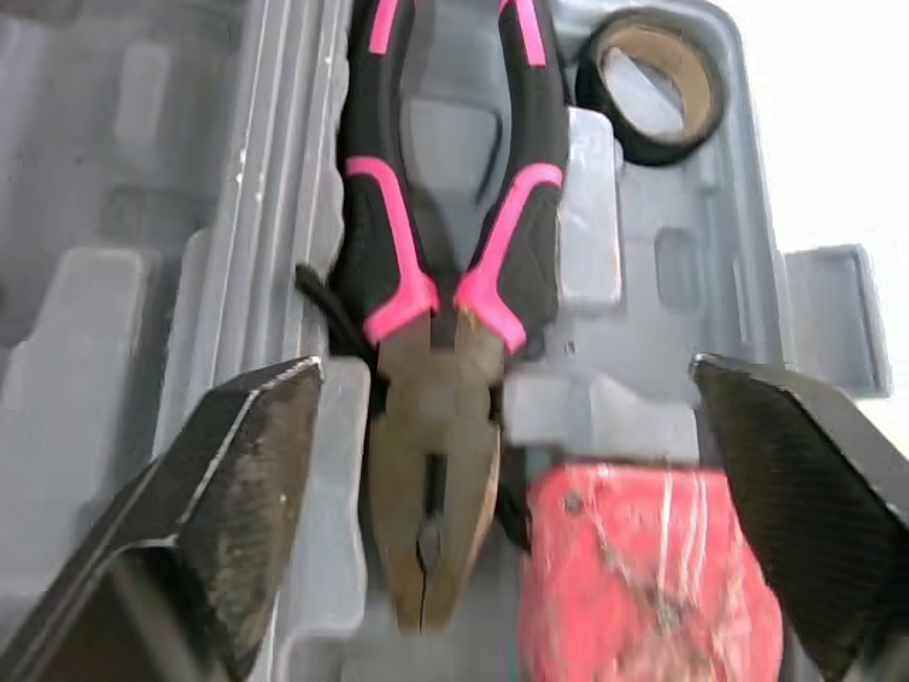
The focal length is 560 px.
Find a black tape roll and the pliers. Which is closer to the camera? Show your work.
Black tape roll: at (648, 36), depth ≈ 15.7 cm
Pliers: at (433, 441), depth ≈ 11.5 cm
Compare the depths: 11.5 < 15.7
Closer to the camera: pliers
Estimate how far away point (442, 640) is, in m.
0.11
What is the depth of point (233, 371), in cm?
10.5
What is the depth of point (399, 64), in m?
0.14
